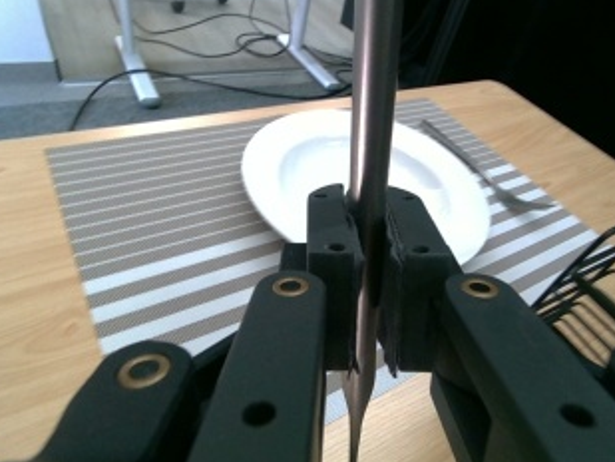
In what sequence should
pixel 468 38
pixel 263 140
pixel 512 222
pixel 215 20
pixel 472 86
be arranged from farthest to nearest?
pixel 215 20, pixel 468 38, pixel 472 86, pixel 512 222, pixel 263 140

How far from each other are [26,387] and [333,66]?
201.0cm

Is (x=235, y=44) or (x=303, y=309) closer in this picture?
(x=303, y=309)

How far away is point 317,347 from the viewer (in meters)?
0.061

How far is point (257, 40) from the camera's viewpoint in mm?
2094

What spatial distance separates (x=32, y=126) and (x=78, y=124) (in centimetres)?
12.4

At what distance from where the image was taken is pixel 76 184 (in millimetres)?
346

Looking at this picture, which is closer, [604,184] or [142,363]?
[142,363]

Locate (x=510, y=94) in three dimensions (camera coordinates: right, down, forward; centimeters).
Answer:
(30.9, -20.7, 63.5)

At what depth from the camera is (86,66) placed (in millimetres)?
1651

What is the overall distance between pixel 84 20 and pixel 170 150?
1.928m

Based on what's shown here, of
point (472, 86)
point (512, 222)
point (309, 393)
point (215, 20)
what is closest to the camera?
point (309, 393)

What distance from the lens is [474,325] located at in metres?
0.064

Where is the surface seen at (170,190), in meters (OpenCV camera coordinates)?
(-0.112, -0.034, 0.359)

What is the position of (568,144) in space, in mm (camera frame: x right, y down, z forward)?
(347, -115, 551)

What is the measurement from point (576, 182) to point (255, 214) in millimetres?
381

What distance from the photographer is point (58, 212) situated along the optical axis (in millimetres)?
323

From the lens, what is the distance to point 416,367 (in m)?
0.085

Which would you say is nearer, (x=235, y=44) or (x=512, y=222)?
(x=512, y=222)

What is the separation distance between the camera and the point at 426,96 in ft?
1.883

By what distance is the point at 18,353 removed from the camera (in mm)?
246

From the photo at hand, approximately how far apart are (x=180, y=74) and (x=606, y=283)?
5.584 ft

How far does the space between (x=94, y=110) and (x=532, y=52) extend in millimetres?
1400
